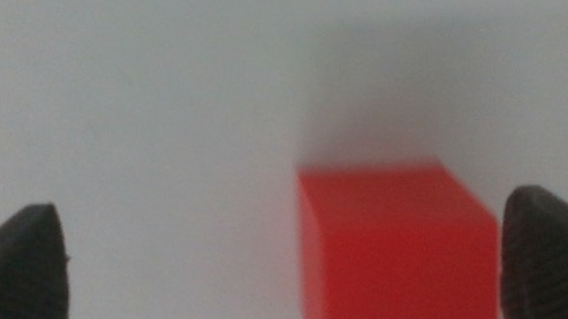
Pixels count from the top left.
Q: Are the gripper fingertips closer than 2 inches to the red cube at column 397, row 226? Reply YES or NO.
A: NO
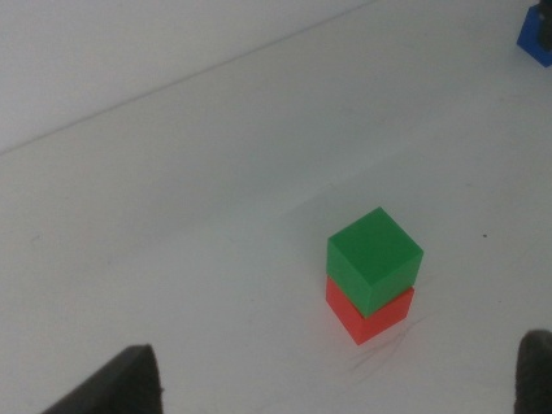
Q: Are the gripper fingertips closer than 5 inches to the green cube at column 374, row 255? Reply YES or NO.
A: NO
